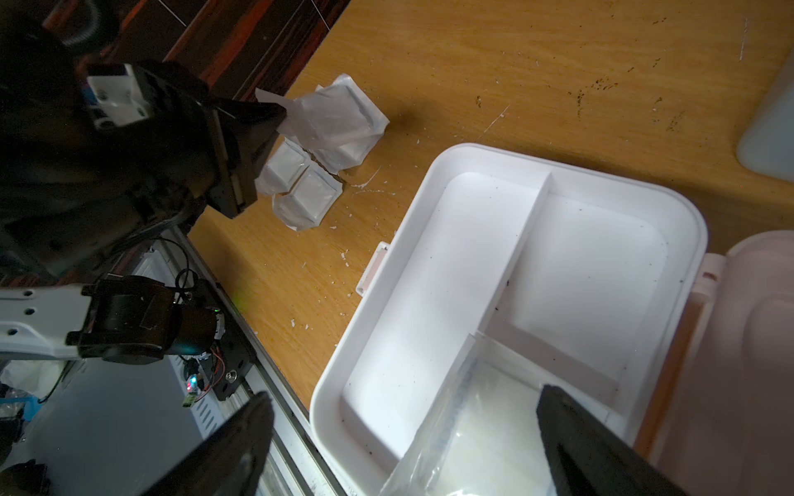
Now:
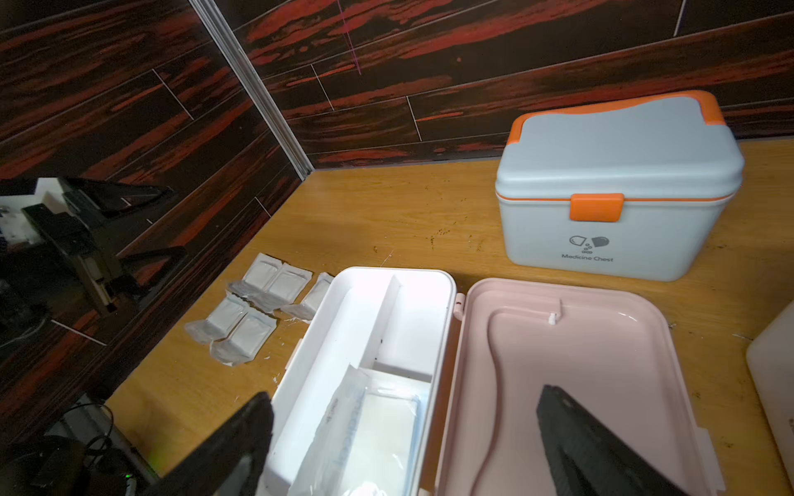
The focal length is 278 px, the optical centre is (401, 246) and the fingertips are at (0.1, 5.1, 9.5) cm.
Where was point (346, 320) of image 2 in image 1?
[447, 227]
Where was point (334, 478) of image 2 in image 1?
[432, 465]
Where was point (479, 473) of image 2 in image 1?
out of view
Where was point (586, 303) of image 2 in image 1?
out of view
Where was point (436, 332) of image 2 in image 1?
[632, 304]
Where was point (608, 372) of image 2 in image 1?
out of view
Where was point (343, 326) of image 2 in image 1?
[441, 235]
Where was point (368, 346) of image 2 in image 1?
[494, 296]
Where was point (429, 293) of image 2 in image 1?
[623, 221]
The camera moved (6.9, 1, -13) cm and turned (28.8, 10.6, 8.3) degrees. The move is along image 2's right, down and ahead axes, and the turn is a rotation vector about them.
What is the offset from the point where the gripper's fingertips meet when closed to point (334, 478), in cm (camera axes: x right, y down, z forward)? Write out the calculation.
Match in image 1: (432, 465)
Lens distortion: small
Corrected for the turn = (432, 465) rotated by (-28.8, -10.6, -8.3) degrees = (461, 870)
Parallax in y = 870 - 478 = 392 px
Pixels from centre = 870 - 246 = 624 px
Depth = (focal length * move down - pixels from centre * move ahead) / parallax = (278 * 1 - 624 * (-13)) / 392 = (278 - (-8112)) / 392 = 8390 / 392 = 21.4 cm
Right of the camera ≈ -5.2 cm
Down from the camera ≈ 16.7 cm
From the fingertips = (right, down, depth) - fingertips = (-5.2, 16.7, 21.4) - (0.1, 5.1, 9.5) = (-5.3, 11.6, 11.9) cm
Between the fingers? no
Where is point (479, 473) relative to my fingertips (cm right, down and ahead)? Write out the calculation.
Match in image 1: out of view, so can't triangulate
Depth ≈ 20.3 cm
Right of the camera ≈ 5.7 cm
Down from the camera ≈ 15.5 cm
From the fingertips = (right, down, depth) - fingertips = (5.7, 15.5, 20.3) - (0.1, 5.1, 9.5) = (5.6, 10.4, 10.8) cm
Between the fingers? no
